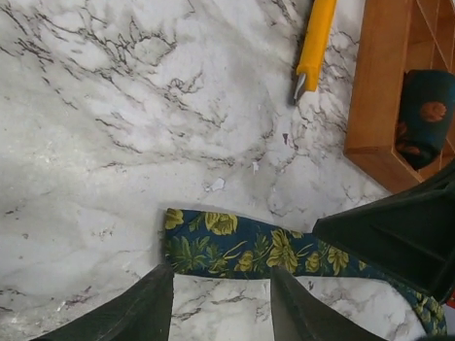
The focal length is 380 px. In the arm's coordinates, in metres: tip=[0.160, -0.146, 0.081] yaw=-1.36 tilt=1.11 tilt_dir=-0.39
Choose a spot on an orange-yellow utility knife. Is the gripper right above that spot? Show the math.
Orange-yellow utility knife: at (320, 21)
Where the gripper would land: (117, 256)
Offset right in the image: about 0.170 m
Offset up in the image: about 0.174 m
Image right, in the arm's axes = (cos(yaw), sin(yaw)) = (cos(-1.36), sin(-1.36)) = (0.209, -0.978)
Image up, in the arm's axes = (-sin(yaw), cos(yaw)) = (0.978, 0.209)
Move = offset right * image right + offset up * image up = 0.170 * (0.209, -0.978) + 0.174 * (0.978, 0.209) = (0.206, -0.130) m
New position = tip + move = (0.160, -0.146) + (0.206, -0.130) = (0.366, -0.276) m
Length of the move = sqrt(0.206^2 + (-0.130)^2) = 0.244 m
Lined up (within 0.02 m)? 0.244 >= 0.02, so no
